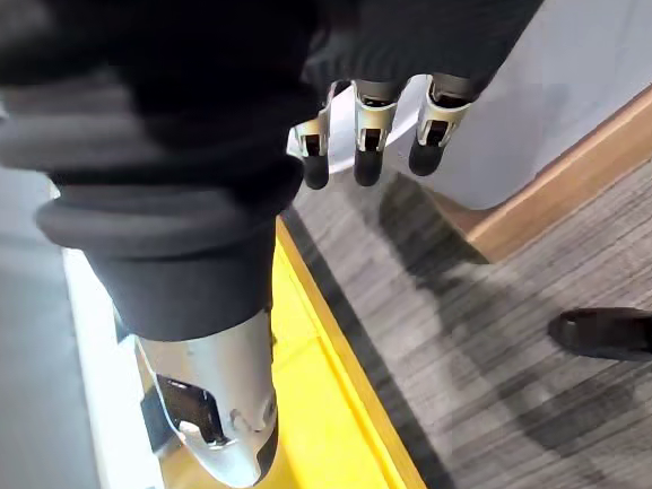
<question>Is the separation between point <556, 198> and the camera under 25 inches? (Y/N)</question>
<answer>Y</answer>
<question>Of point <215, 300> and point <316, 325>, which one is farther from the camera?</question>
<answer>point <316, 325></answer>
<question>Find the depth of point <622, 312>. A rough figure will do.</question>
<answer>19 inches</answer>
